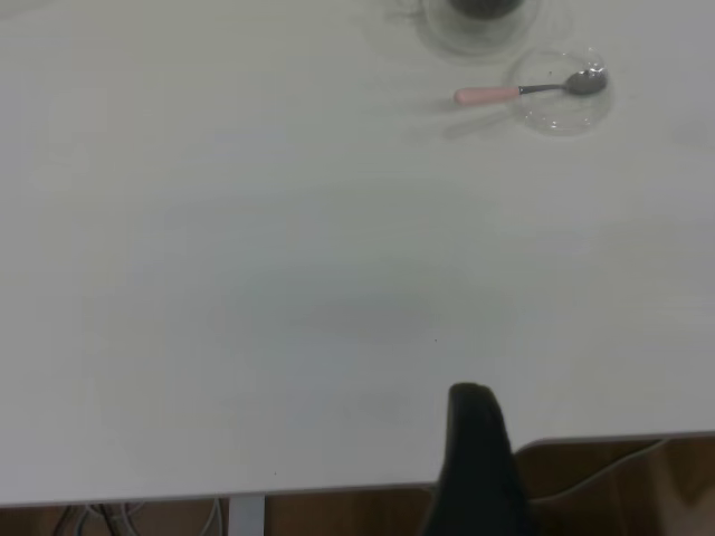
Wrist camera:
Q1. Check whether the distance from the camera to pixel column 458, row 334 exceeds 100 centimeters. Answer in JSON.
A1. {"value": false}

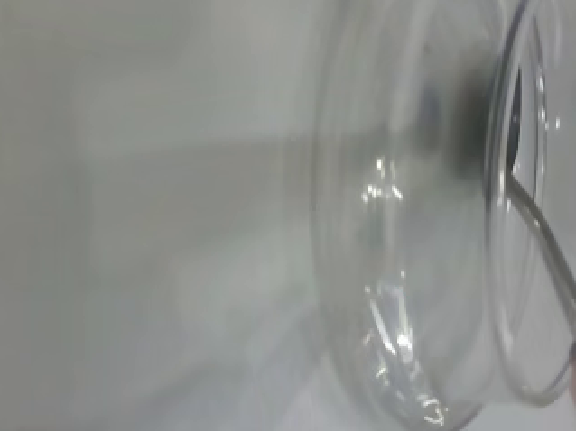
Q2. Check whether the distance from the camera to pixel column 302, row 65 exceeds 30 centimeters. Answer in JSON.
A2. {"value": false}

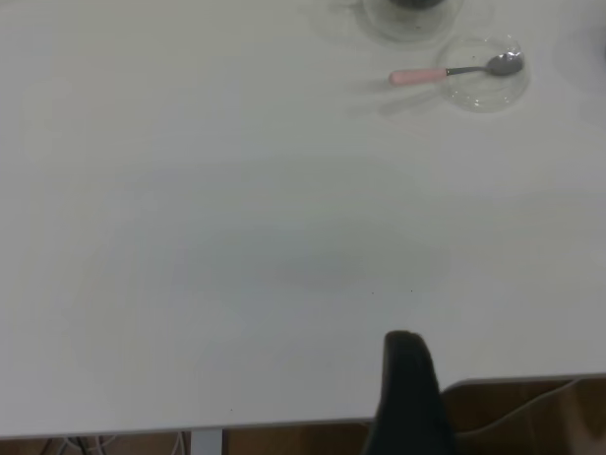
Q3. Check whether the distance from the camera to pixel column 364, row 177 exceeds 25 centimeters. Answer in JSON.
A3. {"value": true}

